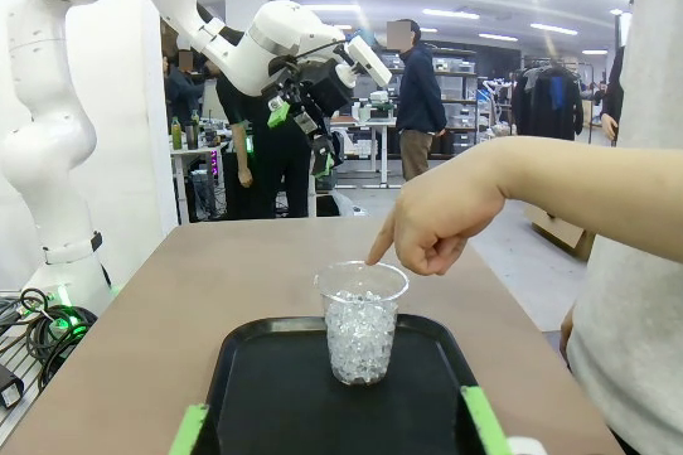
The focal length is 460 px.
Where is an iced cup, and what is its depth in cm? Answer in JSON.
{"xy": [352, 339], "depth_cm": 40.2}
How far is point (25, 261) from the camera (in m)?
2.029
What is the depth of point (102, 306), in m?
0.843
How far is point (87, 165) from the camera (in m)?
1.783
